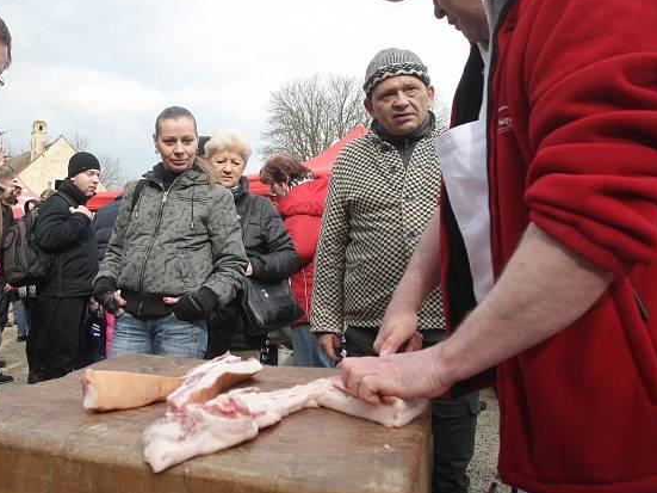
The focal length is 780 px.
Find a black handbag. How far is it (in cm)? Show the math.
Location: (267, 301)
Edges: (249, 197), (274, 330)
Size in the image = √((274 − 249)² + (330 − 197)²) = 135 px
True size ≈ 50.5 cm
Distance = focal length × true size / size in the image = 780 × 50.5 / 135 = 291.8 cm
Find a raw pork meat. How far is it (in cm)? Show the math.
Location: (198, 431)
Edges: (144, 450), (250, 413)
Size in the image = √((250 − 144)² + (450 − 413)²) = 112 px
True size ≈ 16.0 cm
Distance = focal length × true size / size in the image = 780 × 16.0 / 112 = 111.4 cm
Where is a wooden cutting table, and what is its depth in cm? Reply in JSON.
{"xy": [117, 474], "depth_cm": 107.8}
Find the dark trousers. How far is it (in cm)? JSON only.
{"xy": [442, 426], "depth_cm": 196.1}
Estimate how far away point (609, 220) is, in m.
0.923
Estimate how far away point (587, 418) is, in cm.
100.8
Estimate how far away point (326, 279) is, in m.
2.275
